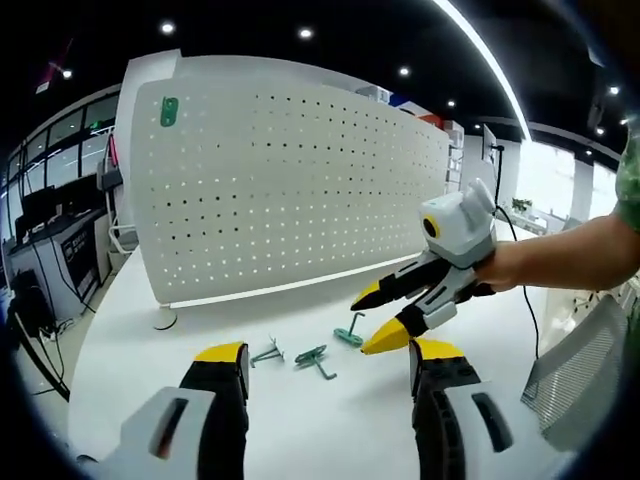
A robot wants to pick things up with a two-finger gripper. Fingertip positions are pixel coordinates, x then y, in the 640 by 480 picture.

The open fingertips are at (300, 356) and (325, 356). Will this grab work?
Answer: No

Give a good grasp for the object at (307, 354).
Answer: [[312, 344], [313, 370]]

